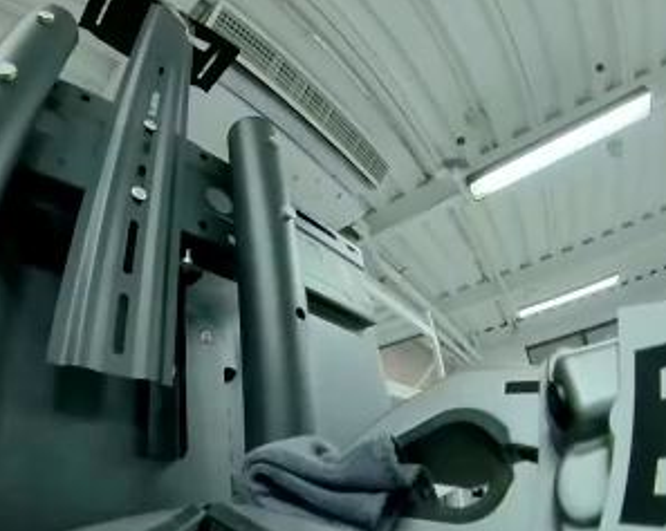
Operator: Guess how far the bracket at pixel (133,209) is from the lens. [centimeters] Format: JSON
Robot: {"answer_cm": 20.8}
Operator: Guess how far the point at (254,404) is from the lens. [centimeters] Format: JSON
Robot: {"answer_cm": 19.2}
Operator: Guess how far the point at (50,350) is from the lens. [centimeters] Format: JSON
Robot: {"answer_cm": 12.1}
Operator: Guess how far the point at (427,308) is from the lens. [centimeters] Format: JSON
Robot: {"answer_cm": 341.7}
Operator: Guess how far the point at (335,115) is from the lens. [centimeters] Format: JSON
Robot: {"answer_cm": 168.1}
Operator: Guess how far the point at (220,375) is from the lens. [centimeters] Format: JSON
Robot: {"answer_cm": 26.6}
